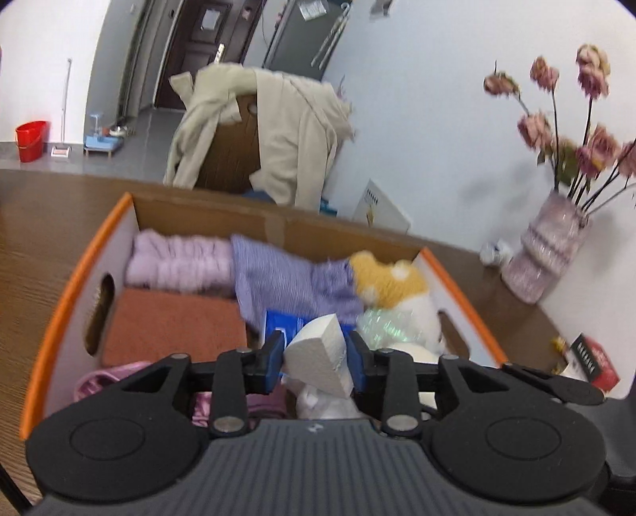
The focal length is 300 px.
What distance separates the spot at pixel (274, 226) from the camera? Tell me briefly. The spot at pixel (274, 226) appears at a camera distance of 28.0 cm.
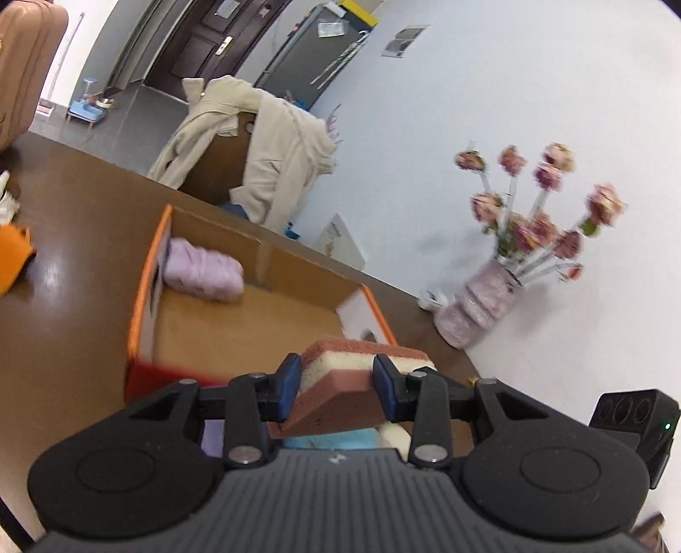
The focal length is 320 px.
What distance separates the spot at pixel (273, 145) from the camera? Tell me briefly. The spot at pixel (273, 145) appears at a camera distance of 96.3 cm.
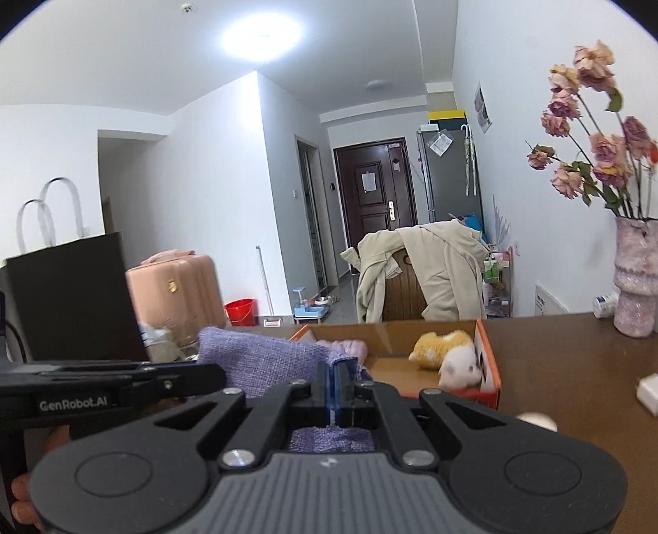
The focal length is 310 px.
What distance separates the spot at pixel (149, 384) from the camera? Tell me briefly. The spot at pixel (149, 384) appears at a camera distance of 18.7 cm.
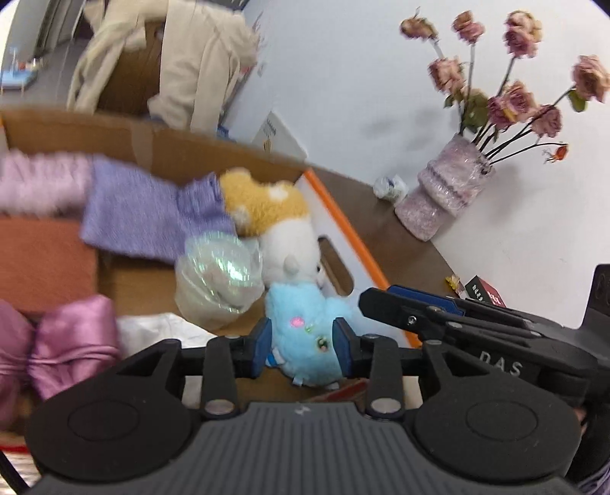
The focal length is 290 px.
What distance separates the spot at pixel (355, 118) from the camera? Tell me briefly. The spot at pixel (355, 118) appears at a camera distance of 86.7 cm.
